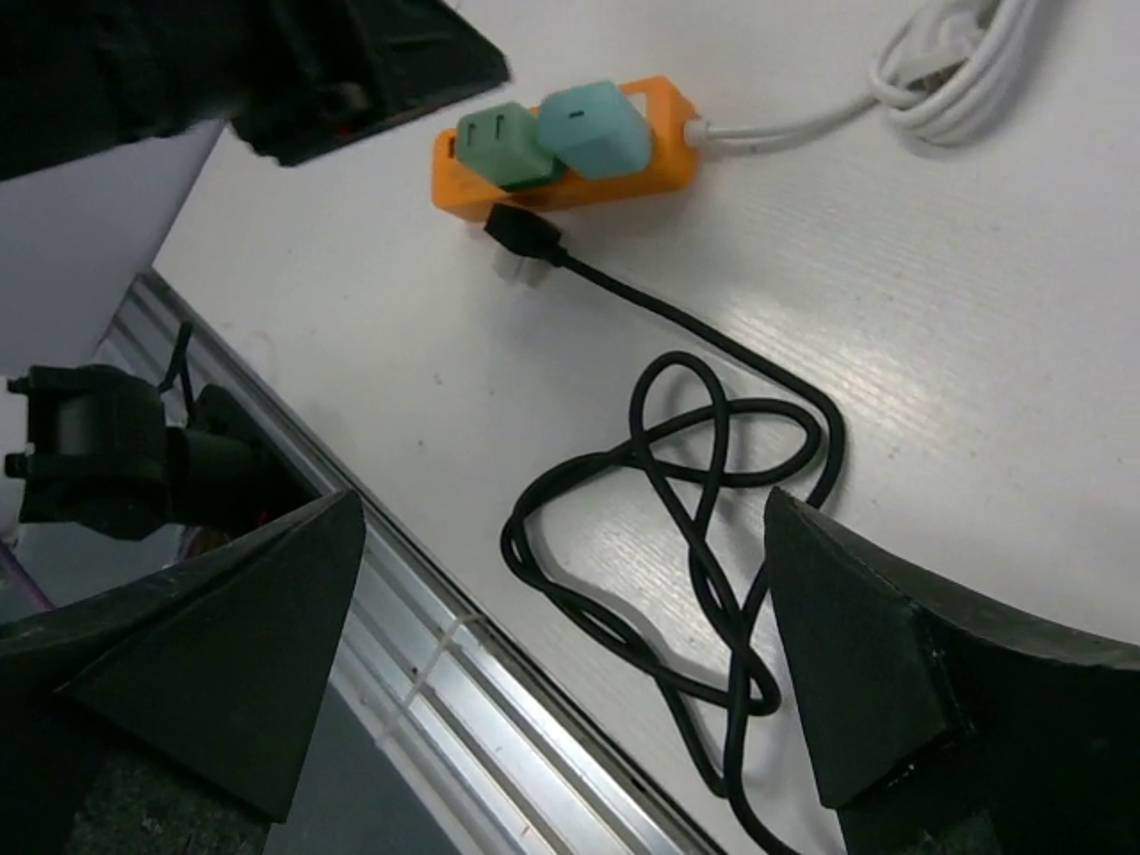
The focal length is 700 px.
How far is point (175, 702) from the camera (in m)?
0.083
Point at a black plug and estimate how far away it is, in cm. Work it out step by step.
Position in the image: (521, 230)
Edges: (489, 216), (567, 255)
Apparent size = √((567 - 489)² + (255 - 216)²) = 87 px
Real size ≈ 5.0 cm
Distance from the camera = focal length × real size / apparent size = 700 × 5.0 / 87 = 40.2 cm
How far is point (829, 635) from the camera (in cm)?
10.8
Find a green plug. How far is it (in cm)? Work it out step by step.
Position in the image: (496, 141)
Edges: (491, 107), (517, 189)
Apparent size = √((517 - 491)² + (189 - 107)²) = 86 px
Real size ≈ 4.4 cm
Distance from the camera = focal length × real size / apparent size = 700 × 4.4 / 86 = 35.8 cm
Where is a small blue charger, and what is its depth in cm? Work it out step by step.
Position in the image: (592, 129)
Edges: (540, 142), (646, 121)
Apparent size = √((646 - 540)² + (142 - 121)²) = 108 px
Real size ≈ 5.3 cm
Distance from the camera = focal length × real size / apparent size = 700 × 5.3 / 108 = 34.4 cm
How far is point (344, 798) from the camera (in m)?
0.399
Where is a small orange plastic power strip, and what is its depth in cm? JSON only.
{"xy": [465, 195], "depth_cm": 41.2}
